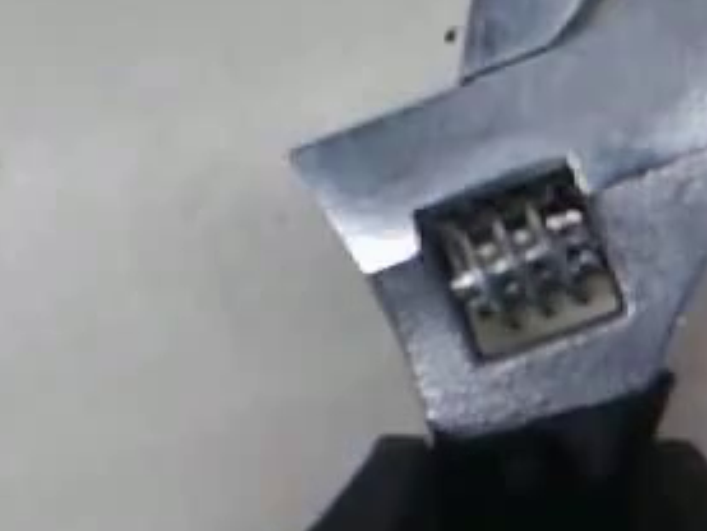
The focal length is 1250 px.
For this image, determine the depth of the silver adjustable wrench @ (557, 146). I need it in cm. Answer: 11.3
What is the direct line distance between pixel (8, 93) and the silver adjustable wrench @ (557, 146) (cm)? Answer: 6.6
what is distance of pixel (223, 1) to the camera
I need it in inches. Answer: 5.5
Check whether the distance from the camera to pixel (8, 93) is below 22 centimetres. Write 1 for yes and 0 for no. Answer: 1
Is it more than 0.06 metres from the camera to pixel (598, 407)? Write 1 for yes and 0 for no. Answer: 1
